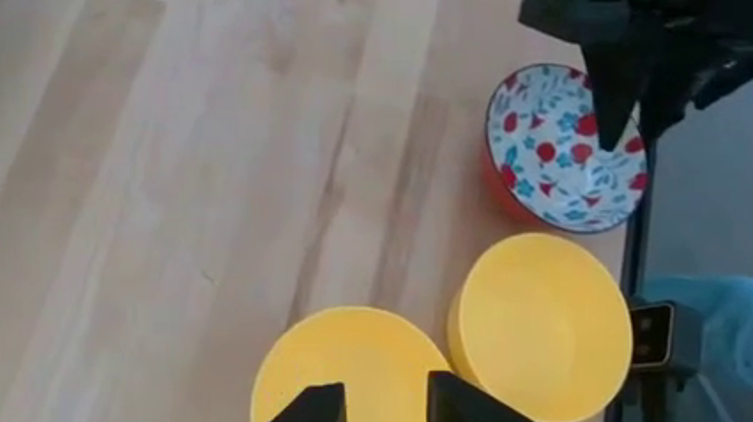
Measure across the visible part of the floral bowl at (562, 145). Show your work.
Real size ≈ 10.6 cm
Edge pixels: (484, 143), (646, 153)
Size in the image = √((646 - 484)² + (153 - 143)²) = 162 px
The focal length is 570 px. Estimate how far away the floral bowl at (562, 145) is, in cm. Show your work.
Distance = focal length · real size / size in the image = 570 · 10.6 / 162 = 37.3 cm
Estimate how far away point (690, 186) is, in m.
1.32
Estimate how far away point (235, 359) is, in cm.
34.1
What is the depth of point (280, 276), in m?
0.36
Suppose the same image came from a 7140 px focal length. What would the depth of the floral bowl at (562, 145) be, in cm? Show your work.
Distance = focal length · real size / size in the image = 7140 · 10.6 / 162 = 467.2 cm
